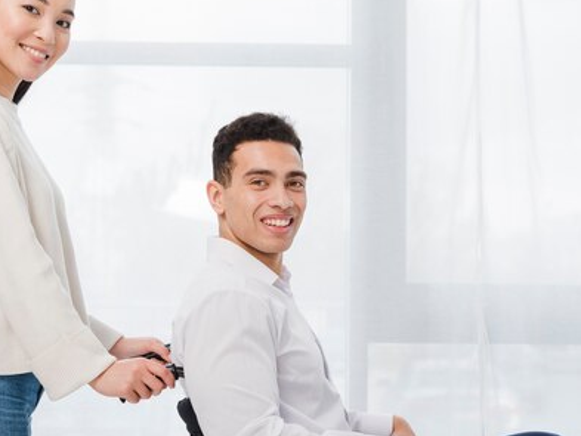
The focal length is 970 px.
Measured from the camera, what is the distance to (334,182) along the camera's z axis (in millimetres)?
2670

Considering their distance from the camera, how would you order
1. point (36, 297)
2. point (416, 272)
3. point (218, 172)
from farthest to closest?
point (416, 272)
point (218, 172)
point (36, 297)

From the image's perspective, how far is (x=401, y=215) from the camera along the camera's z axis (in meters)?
2.64

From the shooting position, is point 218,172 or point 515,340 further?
point 515,340

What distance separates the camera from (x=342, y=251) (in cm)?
265

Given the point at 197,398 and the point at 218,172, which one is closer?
the point at 197,398

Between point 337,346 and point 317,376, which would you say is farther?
point 337,346

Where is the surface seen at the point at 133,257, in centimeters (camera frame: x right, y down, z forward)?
(-43, 11, 266)

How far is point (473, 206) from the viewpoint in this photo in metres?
2.65

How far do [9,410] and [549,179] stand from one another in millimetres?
1748

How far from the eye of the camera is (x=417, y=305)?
263 cm

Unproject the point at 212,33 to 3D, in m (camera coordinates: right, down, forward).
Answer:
(-0.22, -0.52, 2.73)

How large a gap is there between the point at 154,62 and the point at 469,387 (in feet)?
4.11

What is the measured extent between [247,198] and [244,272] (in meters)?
0.14

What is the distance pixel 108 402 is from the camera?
8.68 ft

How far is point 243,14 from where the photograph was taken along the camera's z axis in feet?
8.96

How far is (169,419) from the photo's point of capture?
264 cm

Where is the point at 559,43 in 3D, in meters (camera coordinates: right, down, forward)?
(0.76, -0.49, 2.73)

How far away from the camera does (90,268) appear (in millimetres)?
2656

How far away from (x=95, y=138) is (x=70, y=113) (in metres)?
0.10

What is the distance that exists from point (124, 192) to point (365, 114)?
2.28ft

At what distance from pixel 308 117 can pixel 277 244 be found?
108 centimetres

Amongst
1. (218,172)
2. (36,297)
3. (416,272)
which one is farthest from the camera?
(416,272)
